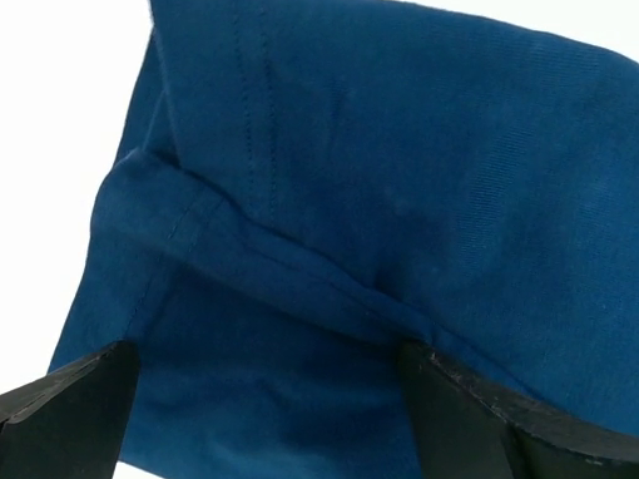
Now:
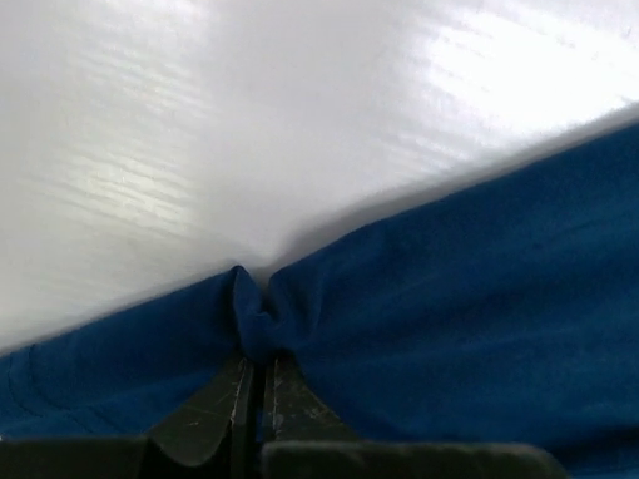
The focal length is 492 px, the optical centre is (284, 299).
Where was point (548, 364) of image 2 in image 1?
out of view
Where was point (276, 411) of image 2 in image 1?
on the gripper
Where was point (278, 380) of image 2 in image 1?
on the gripper
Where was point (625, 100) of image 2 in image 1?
out of view
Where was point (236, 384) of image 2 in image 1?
on the gripper
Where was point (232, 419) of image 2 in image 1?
on the gripper
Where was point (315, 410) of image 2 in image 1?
on the gripper
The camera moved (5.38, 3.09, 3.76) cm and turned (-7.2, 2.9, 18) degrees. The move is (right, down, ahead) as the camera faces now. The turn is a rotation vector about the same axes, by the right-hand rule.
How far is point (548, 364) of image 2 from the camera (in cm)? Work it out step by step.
In image 1: out of view, so can't triangulate
Estimated depth ≈ 13.2 cm
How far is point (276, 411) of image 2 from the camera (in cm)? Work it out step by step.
In image 1: it moves with the camera, so can't triangulate
Estimated depth ≈ 9.0 cm
